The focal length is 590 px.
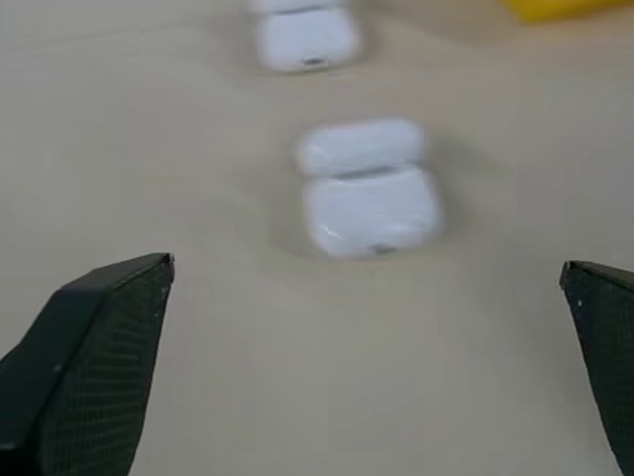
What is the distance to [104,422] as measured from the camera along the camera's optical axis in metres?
0.07

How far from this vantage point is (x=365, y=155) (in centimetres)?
23.5

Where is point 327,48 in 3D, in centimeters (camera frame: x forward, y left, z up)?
(27.7, -0.5, 9.1)

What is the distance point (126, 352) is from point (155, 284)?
19 mm

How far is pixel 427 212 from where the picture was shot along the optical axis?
215mm

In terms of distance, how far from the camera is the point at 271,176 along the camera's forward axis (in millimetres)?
250

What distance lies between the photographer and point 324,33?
28.0 cm

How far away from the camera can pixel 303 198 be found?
0.24 meters

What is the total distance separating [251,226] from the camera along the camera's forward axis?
9.15 inches

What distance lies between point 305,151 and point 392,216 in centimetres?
5.3

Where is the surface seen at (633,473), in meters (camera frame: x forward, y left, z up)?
(0.079, -0.044, -0.033)

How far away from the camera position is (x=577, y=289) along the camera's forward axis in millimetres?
98

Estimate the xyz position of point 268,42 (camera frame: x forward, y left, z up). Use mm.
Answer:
(297, 25, 100)

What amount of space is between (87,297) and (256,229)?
15.8 centimetres

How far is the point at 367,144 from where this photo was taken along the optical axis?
237mm
